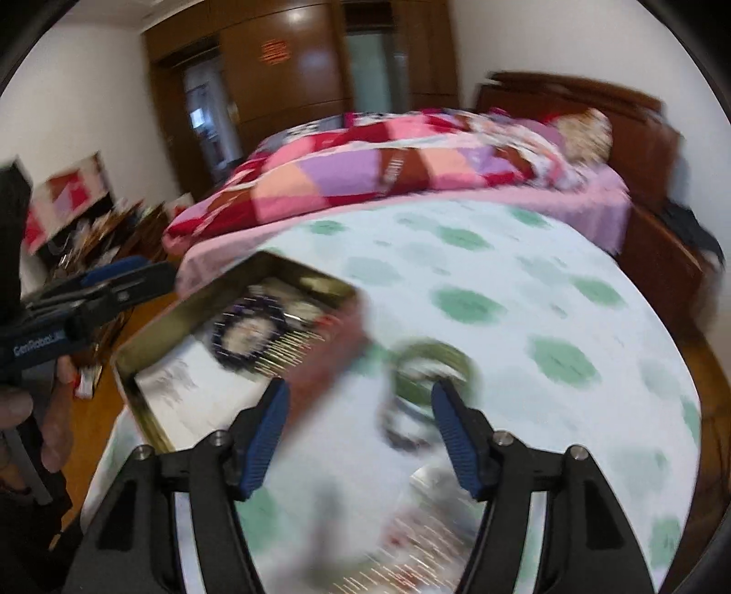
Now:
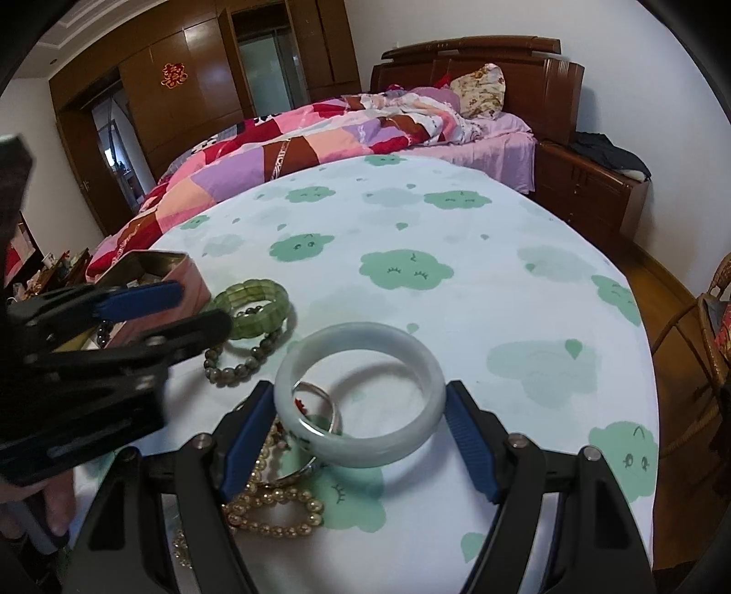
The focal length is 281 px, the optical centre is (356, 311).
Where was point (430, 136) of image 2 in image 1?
[536, 176]
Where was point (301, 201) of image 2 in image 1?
[458, 245]
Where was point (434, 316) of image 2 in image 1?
[585, 417]
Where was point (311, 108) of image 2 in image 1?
[422, 117]
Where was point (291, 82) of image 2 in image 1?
[391, 82]
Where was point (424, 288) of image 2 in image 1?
[580, 388]
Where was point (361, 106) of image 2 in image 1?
[470, 127]
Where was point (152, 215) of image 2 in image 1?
[247, 192]
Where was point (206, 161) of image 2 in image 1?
[311, 149]
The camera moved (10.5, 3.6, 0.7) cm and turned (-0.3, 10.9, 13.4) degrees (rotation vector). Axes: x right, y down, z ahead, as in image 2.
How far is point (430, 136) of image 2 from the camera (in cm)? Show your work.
In image 1: (536, 176)
Lens distortion: too large to triangulate
Estimated depth: about 90.2 cm
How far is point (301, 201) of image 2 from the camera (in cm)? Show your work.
In image 1: (458, 245)
Lens distortion: too large to triangulate
Estimated depth: about 32.4 cm
